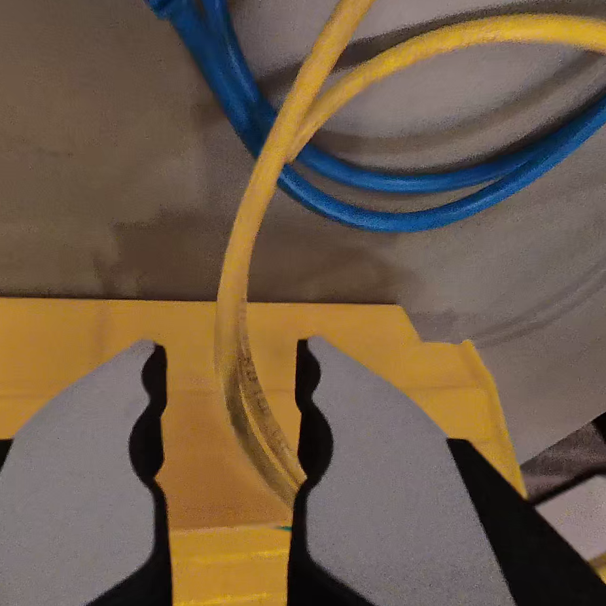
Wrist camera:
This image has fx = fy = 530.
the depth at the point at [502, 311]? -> The camera is 27.0 cm from the point at [502, 311].
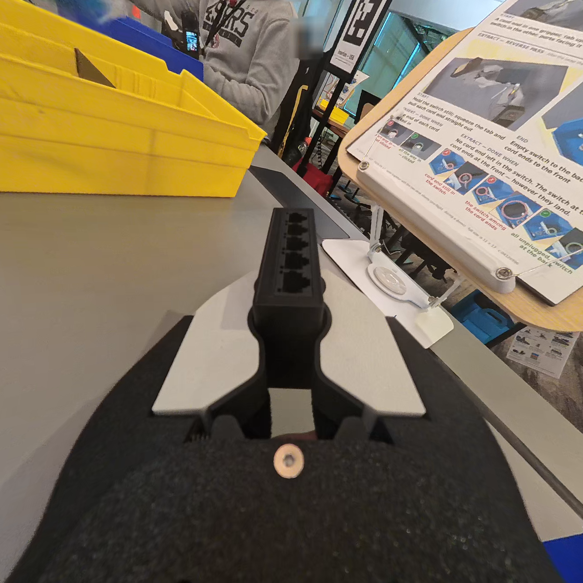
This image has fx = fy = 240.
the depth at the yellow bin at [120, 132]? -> The camera is 22.4 cm from the yellow bin at [120, 132].
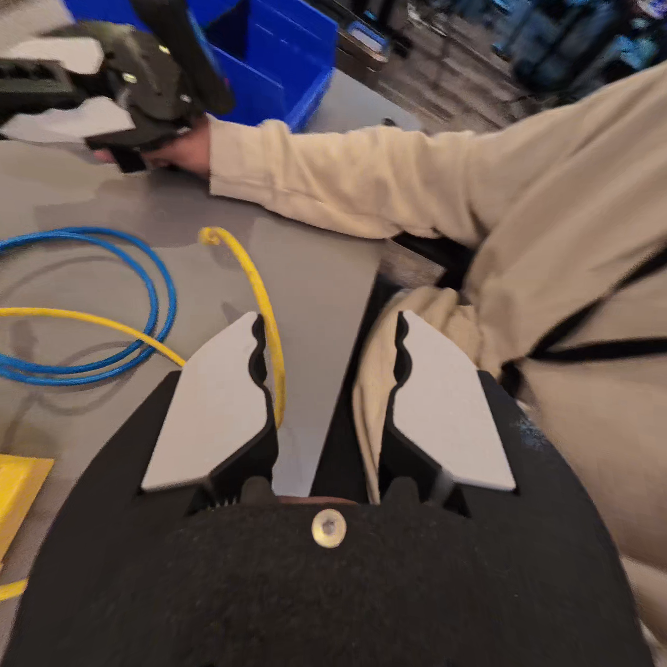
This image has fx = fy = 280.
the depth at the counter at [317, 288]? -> The camera is 35.9 cm from the counter at [317, 288].
